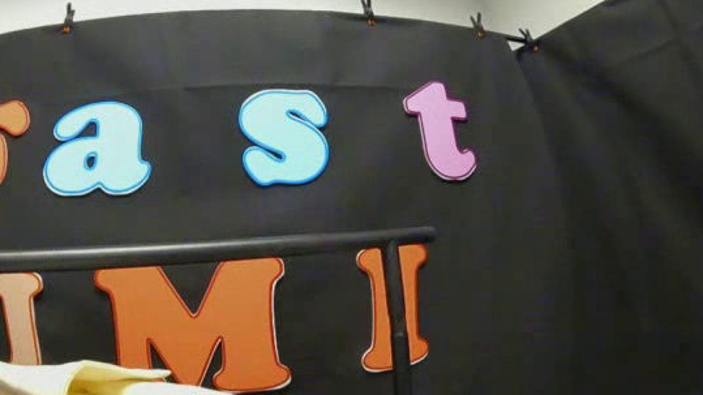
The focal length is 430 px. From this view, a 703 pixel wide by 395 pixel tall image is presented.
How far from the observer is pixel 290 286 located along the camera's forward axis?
0.816m

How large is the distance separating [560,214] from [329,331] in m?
0.773

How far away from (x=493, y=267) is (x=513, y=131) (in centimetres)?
44.7

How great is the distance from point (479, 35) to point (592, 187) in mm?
629

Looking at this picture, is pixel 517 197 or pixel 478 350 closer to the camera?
pixel 478 350

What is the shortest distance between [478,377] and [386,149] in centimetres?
66.5

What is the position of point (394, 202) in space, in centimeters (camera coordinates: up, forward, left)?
(-1.2, 94.4, -9.9)

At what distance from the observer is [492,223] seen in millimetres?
1029

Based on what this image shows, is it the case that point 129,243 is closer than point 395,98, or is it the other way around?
point 129,243

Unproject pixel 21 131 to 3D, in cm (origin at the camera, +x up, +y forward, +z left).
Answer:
(19.6, 72.3, 73.5)

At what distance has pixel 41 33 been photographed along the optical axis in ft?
2.631

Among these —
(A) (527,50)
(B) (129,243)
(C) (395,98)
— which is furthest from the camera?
(A) (527,50)

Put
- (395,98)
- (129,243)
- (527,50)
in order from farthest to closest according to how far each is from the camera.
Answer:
(527,50)
(395,98)
(129,243)

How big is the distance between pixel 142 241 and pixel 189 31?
2.006 feet

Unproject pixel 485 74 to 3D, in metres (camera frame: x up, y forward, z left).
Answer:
(0.415, 1.176, -0.424)

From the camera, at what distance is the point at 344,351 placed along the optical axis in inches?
32.36

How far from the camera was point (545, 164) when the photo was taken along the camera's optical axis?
3.772ft

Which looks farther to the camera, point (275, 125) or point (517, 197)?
point (517, 197)

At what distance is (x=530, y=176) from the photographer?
111.4 centimetres

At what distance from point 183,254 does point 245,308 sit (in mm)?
519

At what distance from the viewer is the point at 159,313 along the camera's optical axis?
0.713 meters

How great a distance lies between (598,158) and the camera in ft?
3.539

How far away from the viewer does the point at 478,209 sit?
1.024m
